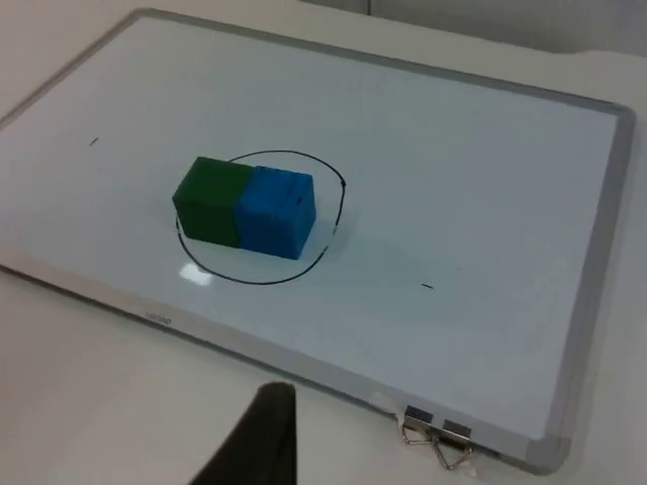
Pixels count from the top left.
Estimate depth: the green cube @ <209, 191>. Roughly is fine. approximately 19 inches
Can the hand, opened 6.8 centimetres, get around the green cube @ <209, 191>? yes
